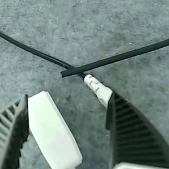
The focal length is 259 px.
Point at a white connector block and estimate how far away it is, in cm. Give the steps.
Position in the image: (54, 135)
Edges: (39, 147), (69, 130)
Apparent span = √((69 - 39)² + (147 - 130)²) = 34 px
Physical span ≈ 2.1 cm
Depth = focal length × physical span / apparent span = 259 × 2.1 / 34 = 16.0 cm
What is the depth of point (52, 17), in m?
0.23
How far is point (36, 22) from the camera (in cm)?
22.9
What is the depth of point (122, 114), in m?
0.11
